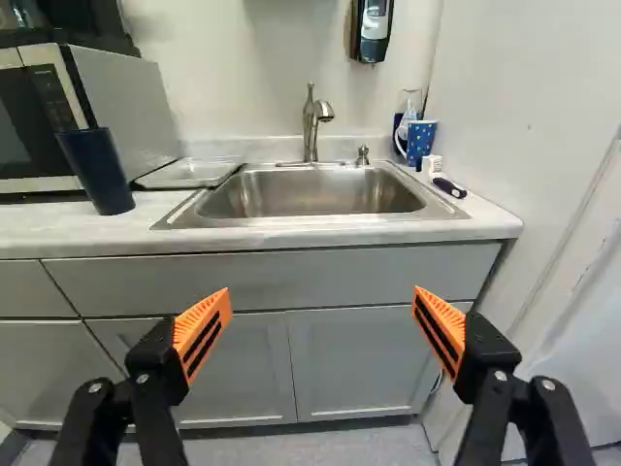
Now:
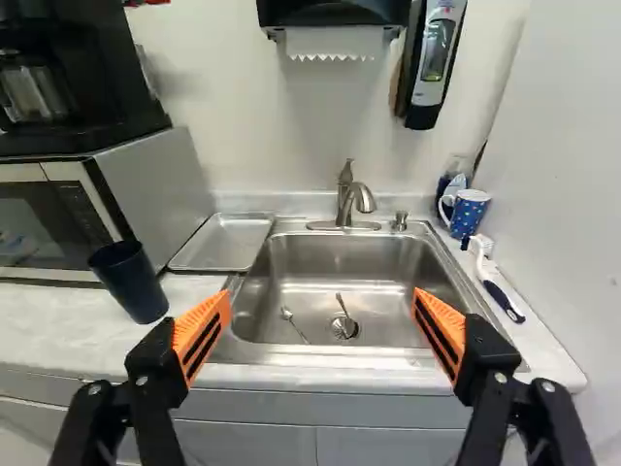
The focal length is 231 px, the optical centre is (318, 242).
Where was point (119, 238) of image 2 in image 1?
[86, 126]
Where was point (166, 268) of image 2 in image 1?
[134, 184]
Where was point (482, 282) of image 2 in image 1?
[432, 182]
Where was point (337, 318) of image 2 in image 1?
hidden
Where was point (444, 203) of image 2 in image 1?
[400, 136]
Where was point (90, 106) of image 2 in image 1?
[70, 14]
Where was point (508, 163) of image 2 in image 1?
[446, 86]
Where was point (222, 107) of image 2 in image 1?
[191, 49]
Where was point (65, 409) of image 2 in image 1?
[19, 321]
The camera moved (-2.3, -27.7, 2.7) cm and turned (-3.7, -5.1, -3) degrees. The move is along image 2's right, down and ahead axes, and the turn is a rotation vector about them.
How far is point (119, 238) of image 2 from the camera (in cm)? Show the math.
Same point in image 1: (86, 126)
Lens distortion: too large to triangulate
Estimated depth ≈ 45.8 cm
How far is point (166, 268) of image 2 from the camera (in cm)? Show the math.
Same point in image 1: (134, 184)
Lens distortion: small
Without the rotation = (134, 184) rotated by (3.7, 5.1, 3) degrees = (166, 163)
Disparity in y = 163 − 268 = -105 px
Pixels from centre = 163 − 242 = -79 px
Depth = (focal length × move down − pixels from centre × move ahead) / disparity = (231 × (-27.7) − (-79) × 2.7) / (-105) = (-6398.7 − (-213.3)) / (-105) = -6185.4 / (-105) = 58.9 cm
